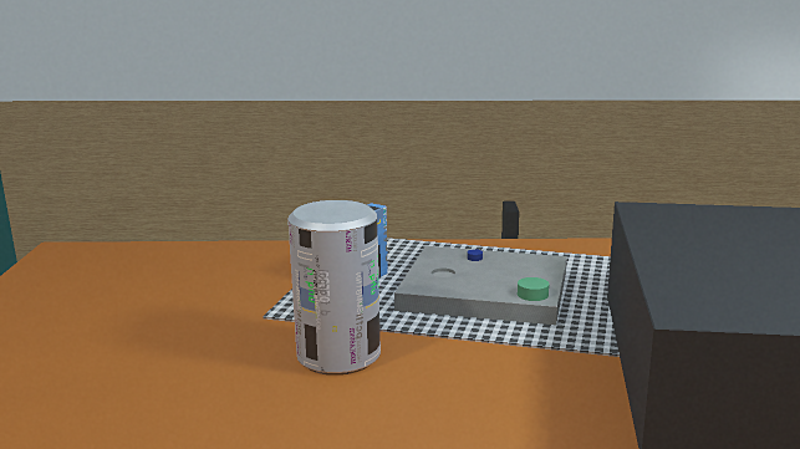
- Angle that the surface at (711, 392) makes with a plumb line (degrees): 0 degrees
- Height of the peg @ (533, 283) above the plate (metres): 0.01 m
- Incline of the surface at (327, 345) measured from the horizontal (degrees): 90 degrees
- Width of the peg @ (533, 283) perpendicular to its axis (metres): 0.03 m
